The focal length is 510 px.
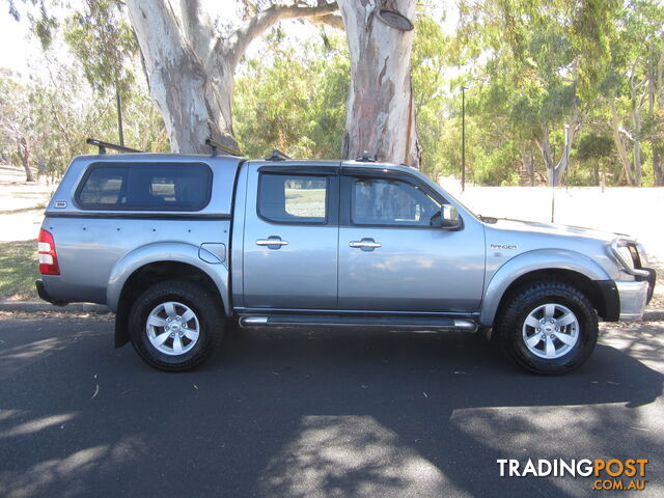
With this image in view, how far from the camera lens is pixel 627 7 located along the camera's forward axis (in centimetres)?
2955

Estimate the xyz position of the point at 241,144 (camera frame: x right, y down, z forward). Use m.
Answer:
(-5.37, -6.17, 30.20)

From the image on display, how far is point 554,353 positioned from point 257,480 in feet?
9.68

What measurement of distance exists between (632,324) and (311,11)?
34.7 ft

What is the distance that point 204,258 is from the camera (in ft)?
15.3

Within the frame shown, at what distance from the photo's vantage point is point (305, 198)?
489cm

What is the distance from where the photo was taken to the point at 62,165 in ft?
88.3

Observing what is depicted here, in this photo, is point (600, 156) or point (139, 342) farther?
point (600, 156)

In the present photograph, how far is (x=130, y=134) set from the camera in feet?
115

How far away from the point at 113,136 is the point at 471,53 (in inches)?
1014

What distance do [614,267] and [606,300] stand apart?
1.01 feet

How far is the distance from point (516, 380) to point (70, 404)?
3.77 m

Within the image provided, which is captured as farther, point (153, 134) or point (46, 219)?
point (153, 134)

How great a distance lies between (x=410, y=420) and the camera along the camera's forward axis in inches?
150

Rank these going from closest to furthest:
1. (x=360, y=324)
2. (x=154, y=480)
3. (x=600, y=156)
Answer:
1. (x=154, y=480)
2. (x=360, y=324)
3. (x=600, y=156)

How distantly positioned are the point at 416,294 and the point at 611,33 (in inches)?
316

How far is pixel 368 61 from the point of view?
8008 millimetres

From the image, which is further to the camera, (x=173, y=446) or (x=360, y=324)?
(x=360, y=324)

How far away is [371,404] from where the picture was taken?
4.09m

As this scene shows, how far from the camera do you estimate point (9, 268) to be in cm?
884

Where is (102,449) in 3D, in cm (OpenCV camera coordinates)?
(-153, 133, 339)

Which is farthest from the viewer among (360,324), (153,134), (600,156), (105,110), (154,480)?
(600,156)

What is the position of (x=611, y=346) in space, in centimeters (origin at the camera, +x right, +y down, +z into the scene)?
(302, 105, 551)
